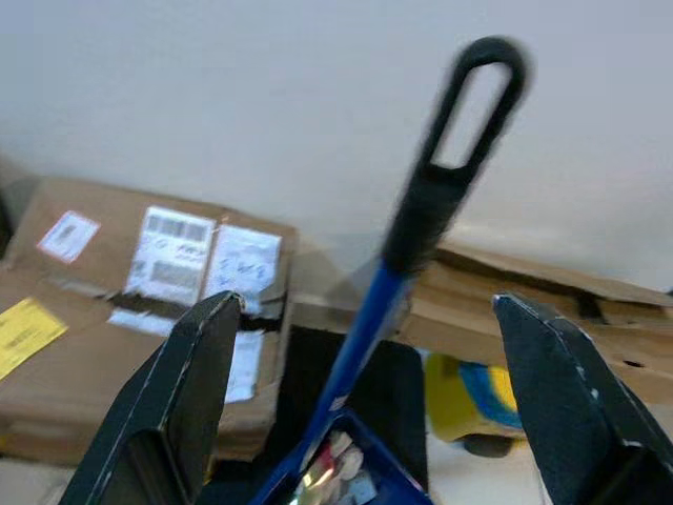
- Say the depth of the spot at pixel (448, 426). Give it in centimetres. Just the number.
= 83.4
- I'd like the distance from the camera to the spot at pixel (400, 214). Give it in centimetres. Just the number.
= 18.3
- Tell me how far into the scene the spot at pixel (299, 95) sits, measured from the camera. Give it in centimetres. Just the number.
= 48.9
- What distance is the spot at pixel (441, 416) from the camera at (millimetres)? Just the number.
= 851
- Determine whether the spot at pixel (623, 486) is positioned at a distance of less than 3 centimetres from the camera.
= no
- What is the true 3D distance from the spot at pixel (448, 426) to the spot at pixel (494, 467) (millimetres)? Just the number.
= 125
